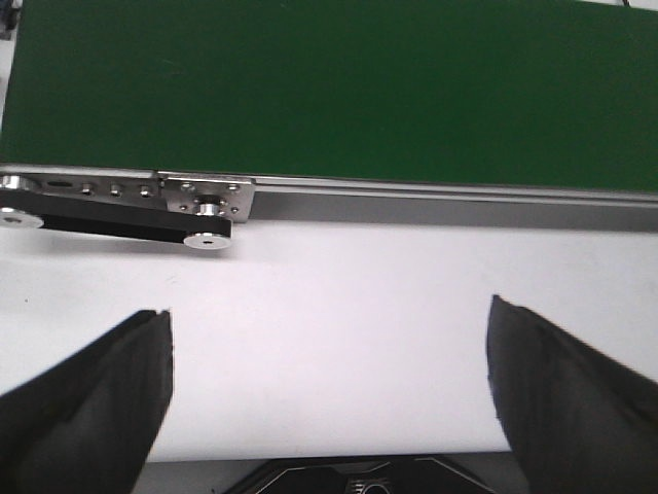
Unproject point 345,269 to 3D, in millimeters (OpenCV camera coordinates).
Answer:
(11, 31, 344)

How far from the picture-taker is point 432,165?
0.302 metres

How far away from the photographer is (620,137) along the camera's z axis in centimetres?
33.8

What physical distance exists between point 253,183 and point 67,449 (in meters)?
0.216

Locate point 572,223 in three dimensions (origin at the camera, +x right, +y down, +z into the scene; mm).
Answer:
(186, 0, 389)

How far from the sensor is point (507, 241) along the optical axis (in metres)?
0.376

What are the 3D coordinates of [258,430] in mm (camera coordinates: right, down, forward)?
(-42, 122, 301)

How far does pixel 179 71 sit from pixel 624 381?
0.271 metres

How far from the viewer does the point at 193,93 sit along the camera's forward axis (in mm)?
286

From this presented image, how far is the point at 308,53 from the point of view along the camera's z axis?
0.310m

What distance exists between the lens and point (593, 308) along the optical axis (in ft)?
1.227

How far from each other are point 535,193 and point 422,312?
0.106m

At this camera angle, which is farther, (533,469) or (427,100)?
(427,100)

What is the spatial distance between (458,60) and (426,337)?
0.184 m

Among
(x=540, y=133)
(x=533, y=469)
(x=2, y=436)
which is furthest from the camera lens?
(x=540, y=133)

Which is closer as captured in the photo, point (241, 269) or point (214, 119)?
point (214, 119)

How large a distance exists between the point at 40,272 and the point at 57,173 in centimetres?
8.2

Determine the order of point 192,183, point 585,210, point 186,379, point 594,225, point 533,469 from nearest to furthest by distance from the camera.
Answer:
point 533,469
point 192,183
point 186,379
point 585,210
point 594,225

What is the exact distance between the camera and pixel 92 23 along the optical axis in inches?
11.30

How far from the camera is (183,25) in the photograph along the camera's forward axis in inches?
11.77

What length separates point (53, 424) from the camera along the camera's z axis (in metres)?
0.070

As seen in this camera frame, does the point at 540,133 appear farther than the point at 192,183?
Yes

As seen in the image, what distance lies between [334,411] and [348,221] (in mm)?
125
